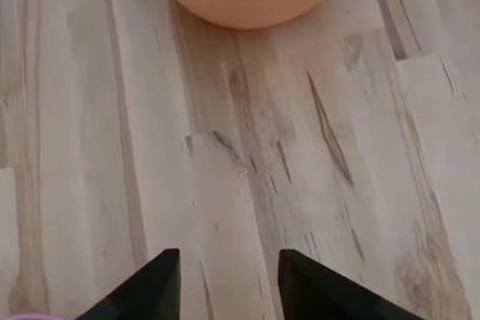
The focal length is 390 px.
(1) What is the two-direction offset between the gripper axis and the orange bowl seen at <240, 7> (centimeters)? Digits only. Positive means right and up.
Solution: [2, 8]
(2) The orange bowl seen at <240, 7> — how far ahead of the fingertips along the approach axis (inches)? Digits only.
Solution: 8
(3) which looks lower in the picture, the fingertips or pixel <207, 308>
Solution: pixel <207, 308>
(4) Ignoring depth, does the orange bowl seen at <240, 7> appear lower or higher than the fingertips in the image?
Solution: higher
